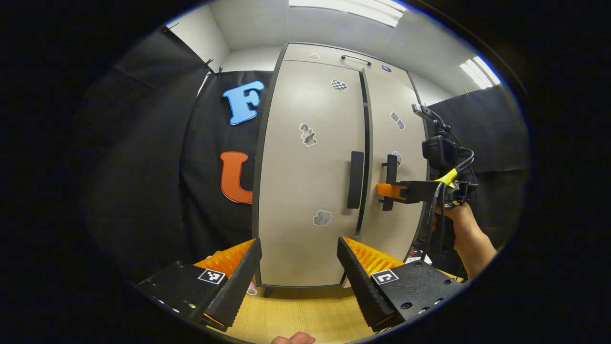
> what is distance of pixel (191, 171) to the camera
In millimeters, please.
635 mm.
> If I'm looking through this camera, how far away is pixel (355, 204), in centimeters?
31.5 cm.
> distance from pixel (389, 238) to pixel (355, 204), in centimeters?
17.7 cm.
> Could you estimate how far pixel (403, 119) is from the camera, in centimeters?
34.9 cm.
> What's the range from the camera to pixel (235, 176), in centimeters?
71.6 cm.
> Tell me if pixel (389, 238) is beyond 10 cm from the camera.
Yes.
